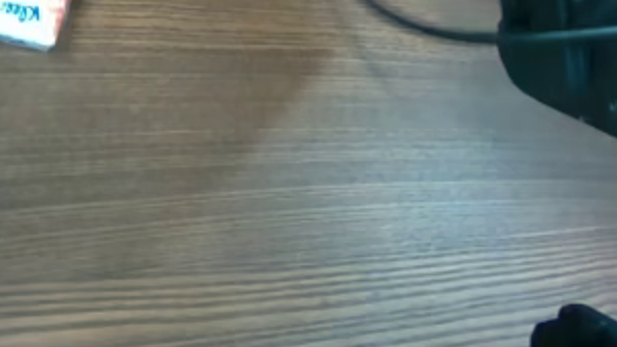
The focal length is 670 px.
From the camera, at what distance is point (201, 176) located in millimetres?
354

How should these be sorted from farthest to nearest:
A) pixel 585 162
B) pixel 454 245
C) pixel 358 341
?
pixel 585 162, pixel 454 245, pixel 358 341

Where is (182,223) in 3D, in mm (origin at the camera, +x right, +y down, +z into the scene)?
(-67, 26, 348)

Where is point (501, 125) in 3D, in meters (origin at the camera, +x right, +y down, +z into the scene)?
(0.127, -0.033, 0.458)

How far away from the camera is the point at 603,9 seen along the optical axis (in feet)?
0.86

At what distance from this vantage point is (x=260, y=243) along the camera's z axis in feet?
1.21

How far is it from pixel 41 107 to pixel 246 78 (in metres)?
0.11

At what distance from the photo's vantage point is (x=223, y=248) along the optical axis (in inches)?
14.12

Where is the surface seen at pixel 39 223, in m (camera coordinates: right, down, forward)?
(-0.131, 0.024, 0.313)

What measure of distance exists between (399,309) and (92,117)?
0.700ft

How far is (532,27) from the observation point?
0.919 ft

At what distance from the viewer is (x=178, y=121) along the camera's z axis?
1.141 ft

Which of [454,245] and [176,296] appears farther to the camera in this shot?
[454,245]

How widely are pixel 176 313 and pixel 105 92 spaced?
12.0 centimetres

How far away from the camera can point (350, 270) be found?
1.303ft

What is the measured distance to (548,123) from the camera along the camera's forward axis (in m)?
0.48

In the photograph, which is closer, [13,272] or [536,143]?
[13,272]

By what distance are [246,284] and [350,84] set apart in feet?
0.44

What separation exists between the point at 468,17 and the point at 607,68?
0.18m

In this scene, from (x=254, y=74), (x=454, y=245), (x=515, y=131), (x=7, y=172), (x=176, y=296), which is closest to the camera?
(x=7, y=172)

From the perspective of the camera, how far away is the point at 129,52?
0.34 meters

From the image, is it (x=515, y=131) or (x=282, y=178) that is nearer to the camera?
(x=282, y=178)

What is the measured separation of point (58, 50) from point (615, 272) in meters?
0.41
